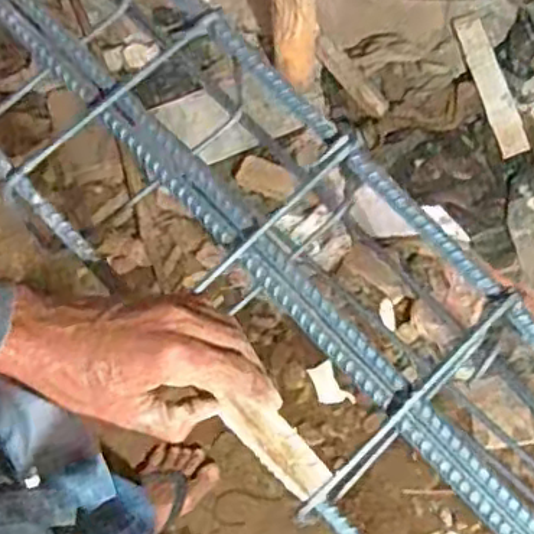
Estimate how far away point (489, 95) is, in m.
1.388
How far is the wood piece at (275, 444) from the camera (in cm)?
51.2
